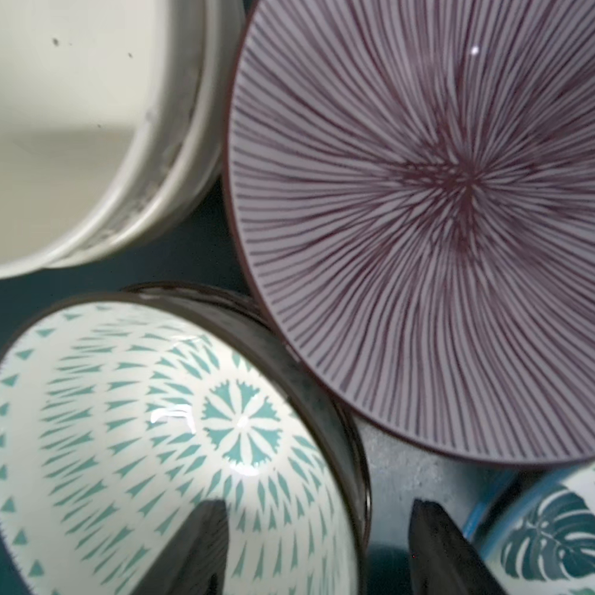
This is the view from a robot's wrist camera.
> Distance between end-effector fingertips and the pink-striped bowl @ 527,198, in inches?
3.8 inches.
